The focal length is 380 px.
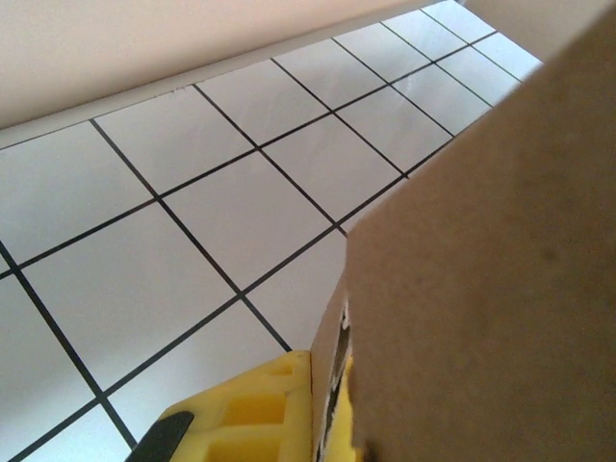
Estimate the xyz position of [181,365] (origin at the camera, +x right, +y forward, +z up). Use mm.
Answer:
(-76, 230, -80)

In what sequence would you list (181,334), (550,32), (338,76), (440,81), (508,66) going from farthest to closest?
(550,32) > (508,66) > (440,81) > (338,76) > (181,334)

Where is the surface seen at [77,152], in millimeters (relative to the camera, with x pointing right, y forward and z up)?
(-177, 293, 63)

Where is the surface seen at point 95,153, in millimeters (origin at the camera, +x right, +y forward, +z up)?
(-165, 296, 62)

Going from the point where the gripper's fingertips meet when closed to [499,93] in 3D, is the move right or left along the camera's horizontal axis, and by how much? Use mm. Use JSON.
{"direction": "right", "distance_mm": 250}

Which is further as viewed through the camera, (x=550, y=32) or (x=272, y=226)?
(x=550, y=32)

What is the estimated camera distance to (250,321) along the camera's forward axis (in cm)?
25.5

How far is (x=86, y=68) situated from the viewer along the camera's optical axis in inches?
12.54

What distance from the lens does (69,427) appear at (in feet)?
0.658

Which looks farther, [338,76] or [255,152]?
[338,76]

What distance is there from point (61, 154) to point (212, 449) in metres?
0.304

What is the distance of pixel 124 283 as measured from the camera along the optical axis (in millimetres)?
248

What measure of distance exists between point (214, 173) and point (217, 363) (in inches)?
6.01

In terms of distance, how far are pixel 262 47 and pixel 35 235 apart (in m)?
0.322

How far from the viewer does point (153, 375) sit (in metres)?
0.223

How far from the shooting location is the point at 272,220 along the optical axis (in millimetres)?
302

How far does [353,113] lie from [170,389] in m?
0.308

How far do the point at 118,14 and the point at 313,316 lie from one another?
0.945ft

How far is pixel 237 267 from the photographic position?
27.4 cm

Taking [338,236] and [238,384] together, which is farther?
[338,236]

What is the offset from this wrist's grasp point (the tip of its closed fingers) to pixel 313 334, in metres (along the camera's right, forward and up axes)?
(0.003, 0.166, -0.035)

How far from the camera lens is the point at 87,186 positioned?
0.917ft

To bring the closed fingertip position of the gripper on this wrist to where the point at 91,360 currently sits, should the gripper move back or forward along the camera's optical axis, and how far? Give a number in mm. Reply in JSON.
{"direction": "forward", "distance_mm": 126}

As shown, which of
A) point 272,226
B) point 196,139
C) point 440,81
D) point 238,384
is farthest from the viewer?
point 440,81

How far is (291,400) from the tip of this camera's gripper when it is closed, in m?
0.026

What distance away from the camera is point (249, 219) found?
0.297 m

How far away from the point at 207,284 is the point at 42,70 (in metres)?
0.217
